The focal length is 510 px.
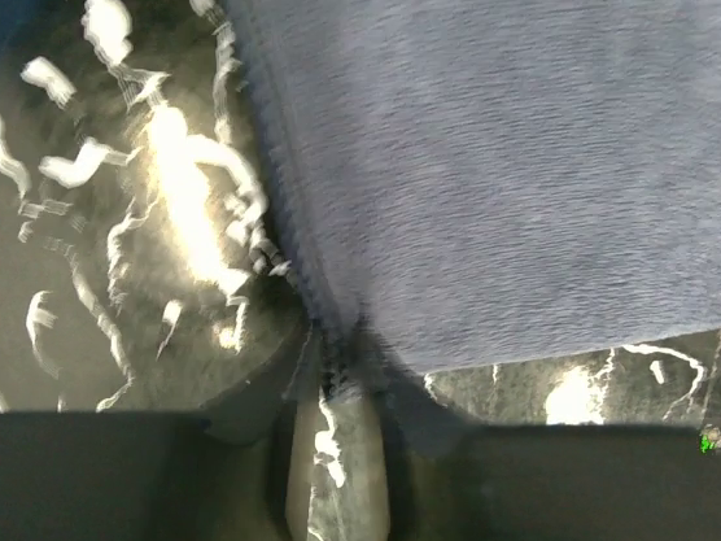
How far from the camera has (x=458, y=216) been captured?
5.37 inches

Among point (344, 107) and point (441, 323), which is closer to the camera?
point (344, 107)

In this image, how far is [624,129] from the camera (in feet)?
0.439

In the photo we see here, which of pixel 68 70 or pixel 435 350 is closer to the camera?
pixel 68 70

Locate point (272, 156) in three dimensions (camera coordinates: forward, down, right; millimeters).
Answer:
(133, -30, -23)

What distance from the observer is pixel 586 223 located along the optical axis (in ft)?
0.463

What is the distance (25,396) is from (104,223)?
6.6 cm

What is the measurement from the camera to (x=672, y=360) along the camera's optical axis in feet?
0.593

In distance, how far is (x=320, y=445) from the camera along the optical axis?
17.7cm

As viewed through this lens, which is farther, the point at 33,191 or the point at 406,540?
the point at 33,191

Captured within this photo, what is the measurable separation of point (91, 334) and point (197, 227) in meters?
0.048

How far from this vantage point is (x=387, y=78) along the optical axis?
124 mm

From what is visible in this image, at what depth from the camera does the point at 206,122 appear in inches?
5.03

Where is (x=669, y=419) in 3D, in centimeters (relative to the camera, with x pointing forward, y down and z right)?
(19.3, 5.7, 11.7)

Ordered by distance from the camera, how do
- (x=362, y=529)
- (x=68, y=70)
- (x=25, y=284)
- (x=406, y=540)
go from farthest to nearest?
(x=362, y=529) > (x=25, y=284) > (x=68, y=70) > (x=406, y=540)

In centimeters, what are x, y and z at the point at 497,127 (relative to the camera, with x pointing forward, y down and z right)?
(13.1, -3.7, 3.5)

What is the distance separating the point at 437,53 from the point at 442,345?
0.263 feet

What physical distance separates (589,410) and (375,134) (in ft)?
0.428

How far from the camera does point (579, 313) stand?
150 millimetres

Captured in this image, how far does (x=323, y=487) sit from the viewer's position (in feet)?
0.611

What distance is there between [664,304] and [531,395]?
5.3 centimetres

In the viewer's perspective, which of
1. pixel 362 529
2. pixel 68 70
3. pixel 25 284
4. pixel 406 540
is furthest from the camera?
pixel 362 529

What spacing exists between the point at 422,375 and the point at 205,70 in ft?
0.345
